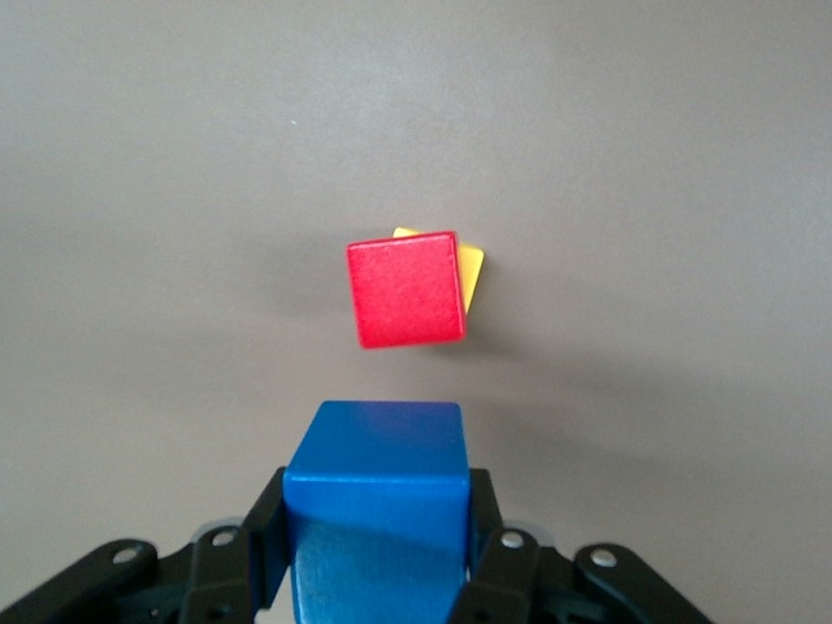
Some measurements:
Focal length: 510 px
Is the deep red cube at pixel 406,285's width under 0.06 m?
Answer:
yes
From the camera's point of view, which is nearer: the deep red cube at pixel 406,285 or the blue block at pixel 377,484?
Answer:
the blue block
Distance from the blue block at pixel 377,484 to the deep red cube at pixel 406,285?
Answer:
about 11.3 cm
